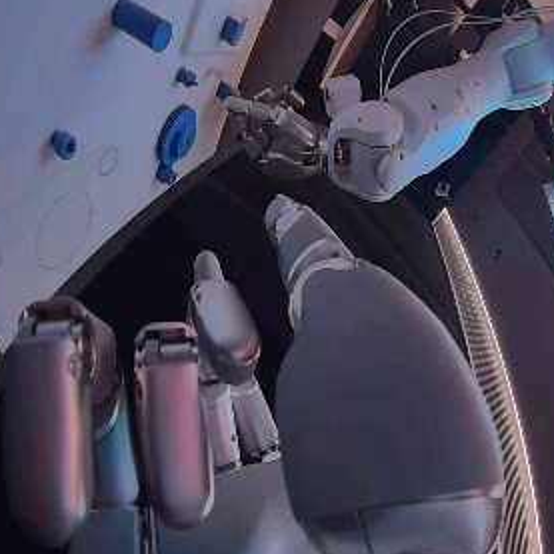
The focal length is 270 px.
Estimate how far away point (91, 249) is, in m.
0.230
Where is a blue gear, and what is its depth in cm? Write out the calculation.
Location: (175, 139)
Edge pixels: (156, 177), (190, 109)
Apparent span = √((190 - 156)² + (177 - 109)²) = 76 px
Real span ≈ 7.4 cm
Depth = focal length · real span / apparent span = 270 · 7.4 / 76 = 26.3 cm
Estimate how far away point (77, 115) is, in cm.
13.0
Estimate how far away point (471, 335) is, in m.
1.486
